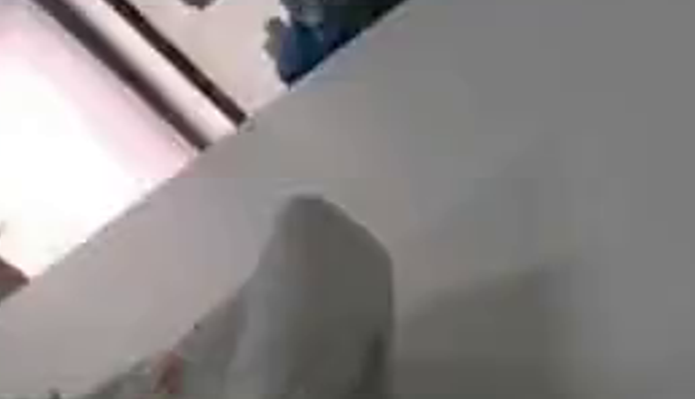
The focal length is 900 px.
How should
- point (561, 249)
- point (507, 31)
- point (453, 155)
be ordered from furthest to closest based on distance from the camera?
point (507, 31), point (453, 155), point (561, 249)

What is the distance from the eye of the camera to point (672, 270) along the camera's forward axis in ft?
0.734

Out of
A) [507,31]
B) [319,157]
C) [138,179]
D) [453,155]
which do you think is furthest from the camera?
[138,179]

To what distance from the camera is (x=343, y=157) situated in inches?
15.71

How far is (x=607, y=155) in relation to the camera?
0.888 ft

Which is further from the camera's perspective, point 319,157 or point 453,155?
point 319,157

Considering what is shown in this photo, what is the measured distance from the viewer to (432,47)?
40.7cm

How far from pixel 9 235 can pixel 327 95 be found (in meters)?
2.522

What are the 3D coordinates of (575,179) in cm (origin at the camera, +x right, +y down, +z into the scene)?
(6.6, -0.5, 27.4)

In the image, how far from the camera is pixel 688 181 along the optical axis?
240 millimetres

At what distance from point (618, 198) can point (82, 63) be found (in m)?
2.164

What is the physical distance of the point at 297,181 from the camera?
418 millimetres

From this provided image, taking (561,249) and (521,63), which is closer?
(561,249)

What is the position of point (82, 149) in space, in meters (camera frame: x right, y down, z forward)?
(-0.742, -0.138, 2.453)

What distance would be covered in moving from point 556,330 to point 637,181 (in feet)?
0.159

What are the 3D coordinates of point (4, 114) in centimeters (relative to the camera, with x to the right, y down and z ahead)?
(-95.3, -23.5, 242.0)

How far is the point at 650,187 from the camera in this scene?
249 mm

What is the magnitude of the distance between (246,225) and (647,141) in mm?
215

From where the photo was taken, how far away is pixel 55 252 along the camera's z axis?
9.023ft

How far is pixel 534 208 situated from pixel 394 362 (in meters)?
0.062

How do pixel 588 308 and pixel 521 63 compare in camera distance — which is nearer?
pixel 588 308

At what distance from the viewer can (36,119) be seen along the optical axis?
7.899 feet

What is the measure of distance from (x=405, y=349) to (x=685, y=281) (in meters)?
0.088
